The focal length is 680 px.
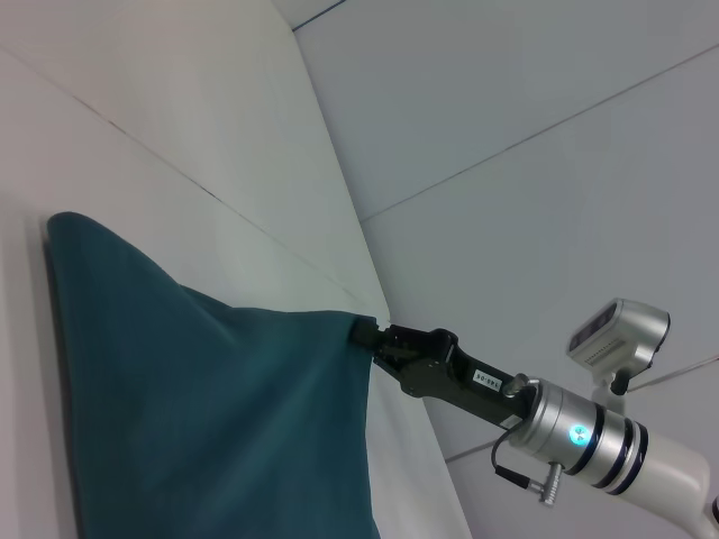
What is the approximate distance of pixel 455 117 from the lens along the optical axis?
3.464ft

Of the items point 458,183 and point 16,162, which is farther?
point 458,183

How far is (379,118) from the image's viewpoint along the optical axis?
1106 millimetres

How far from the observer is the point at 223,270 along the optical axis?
20.66 inches

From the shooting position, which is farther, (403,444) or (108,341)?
(403,444)

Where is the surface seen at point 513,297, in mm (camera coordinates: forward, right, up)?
(950, 224, -31)

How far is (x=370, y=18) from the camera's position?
1155 millimetres

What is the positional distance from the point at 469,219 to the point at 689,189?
0.947 ft

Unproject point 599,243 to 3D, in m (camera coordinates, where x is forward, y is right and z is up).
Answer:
(0.926, 0.332, 0.042)

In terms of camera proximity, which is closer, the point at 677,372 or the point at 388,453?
the point at 388,453

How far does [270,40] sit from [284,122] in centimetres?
18.9

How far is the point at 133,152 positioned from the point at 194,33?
11.41 inches

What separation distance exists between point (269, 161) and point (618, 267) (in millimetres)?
482

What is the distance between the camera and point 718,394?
2.708 feet

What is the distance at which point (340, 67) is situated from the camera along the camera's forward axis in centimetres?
115.5

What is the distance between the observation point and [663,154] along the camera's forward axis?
926mm

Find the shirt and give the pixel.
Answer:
[203, 417]

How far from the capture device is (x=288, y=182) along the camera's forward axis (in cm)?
79.1
